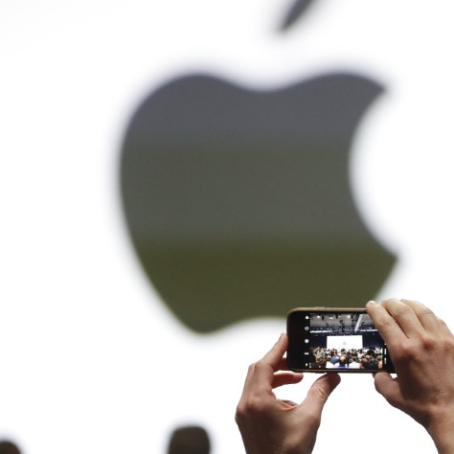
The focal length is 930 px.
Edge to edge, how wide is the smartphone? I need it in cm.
7
